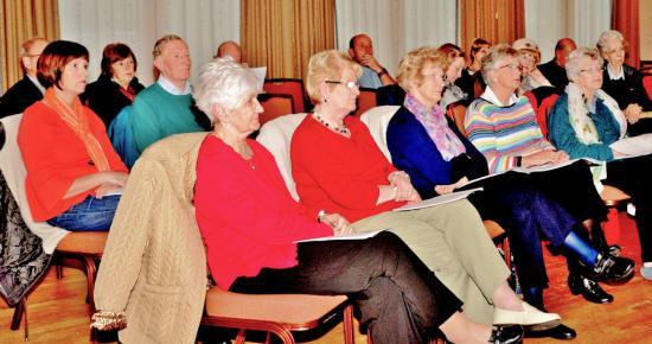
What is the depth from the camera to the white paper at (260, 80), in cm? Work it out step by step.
Opposite edges: (258, 67), (261, 93)
Physical size parallel to the image plane ~ 13.3 cm
Apparent size = sqrt((261 - 258)**2 + (93 - 67)**2) = 26 px
Focal length ~ 770 px
Distance = focal length * physical size / apparent size = 770 * 13.3 / 26 = 393.9 cm
